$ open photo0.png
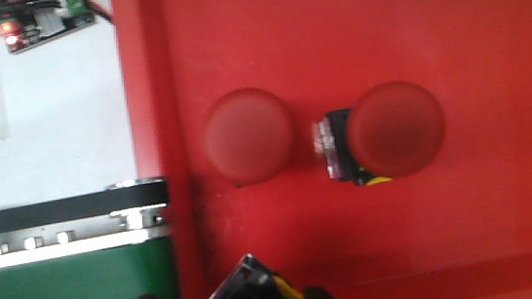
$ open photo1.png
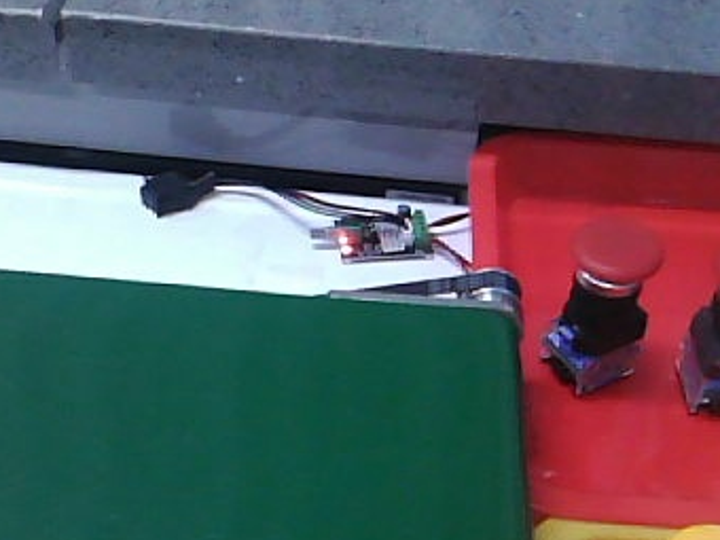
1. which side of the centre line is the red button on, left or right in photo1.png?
Right
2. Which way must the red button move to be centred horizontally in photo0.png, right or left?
Left
